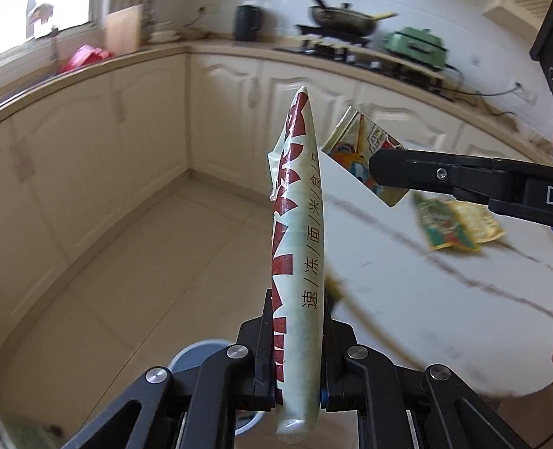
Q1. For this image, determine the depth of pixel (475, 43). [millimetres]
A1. Pixel (475, 43) sits 926 mm from the camera.

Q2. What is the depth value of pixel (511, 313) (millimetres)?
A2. From the viewpoint of this photo, pixel (511, 313) is 252 mm away.

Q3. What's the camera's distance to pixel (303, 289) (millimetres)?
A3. The distance from the camera to pixel (303, 289) is 79 mm.

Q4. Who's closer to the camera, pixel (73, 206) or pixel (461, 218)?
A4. Between pixel (461, 218) and pixel (73, 206), the nearer to the camera turns out to be pixel (461, 218).

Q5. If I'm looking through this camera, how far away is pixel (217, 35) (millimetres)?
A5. The depth of pixel (217, 35) is 1493 mm.

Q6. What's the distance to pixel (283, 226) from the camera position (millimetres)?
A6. The z-distance from the camera to pixel (283, 226) is 87 mm.

